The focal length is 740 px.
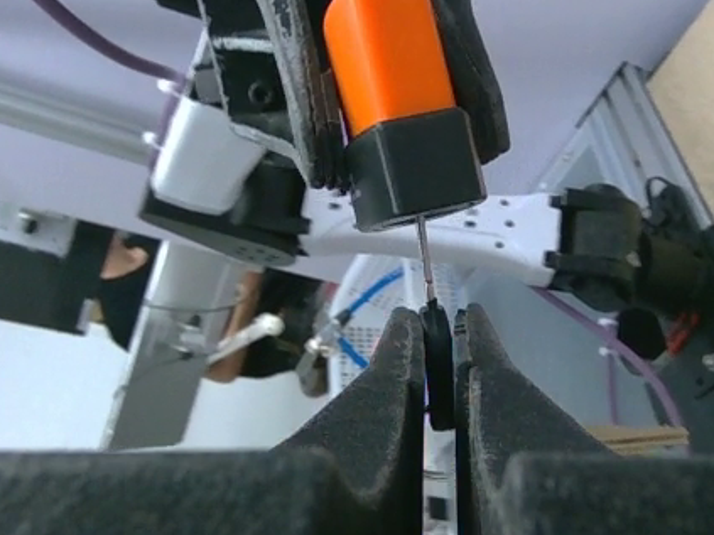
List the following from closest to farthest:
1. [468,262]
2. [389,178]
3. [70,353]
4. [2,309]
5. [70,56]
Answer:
[389,178], [468,262], [70,56], [2,309], [70,353]

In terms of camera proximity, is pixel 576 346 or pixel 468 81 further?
pixel 576 346

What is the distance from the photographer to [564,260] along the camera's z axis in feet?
1.731

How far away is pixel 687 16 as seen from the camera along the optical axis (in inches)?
28.69

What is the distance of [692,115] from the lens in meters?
0.656

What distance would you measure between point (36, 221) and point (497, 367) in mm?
1283

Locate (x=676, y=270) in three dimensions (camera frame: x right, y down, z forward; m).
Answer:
(0.259, 0.003, 0.567)

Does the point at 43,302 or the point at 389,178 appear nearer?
the point at 389,178

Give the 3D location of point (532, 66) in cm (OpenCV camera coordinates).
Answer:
(19.5, -22.2, 78.5)

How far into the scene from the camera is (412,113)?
0.119m

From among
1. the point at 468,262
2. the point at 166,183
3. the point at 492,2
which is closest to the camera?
the point at 166,183

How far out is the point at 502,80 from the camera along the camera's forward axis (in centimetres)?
80.4

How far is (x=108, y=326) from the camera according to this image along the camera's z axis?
2055 mm

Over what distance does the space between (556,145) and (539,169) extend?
0.135 ft

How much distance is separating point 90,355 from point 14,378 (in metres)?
0.267

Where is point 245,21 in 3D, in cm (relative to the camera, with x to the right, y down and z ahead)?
(-2.7, -6.2, 18.7)

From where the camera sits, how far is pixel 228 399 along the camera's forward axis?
10.111ft

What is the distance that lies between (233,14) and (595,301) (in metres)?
0.428

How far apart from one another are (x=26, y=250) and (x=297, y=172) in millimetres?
858

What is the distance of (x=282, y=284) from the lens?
1.883 metres

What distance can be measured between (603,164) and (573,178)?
59 millimetres

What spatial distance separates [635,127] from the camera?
0.733 meters

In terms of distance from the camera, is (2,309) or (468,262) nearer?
(468,262)
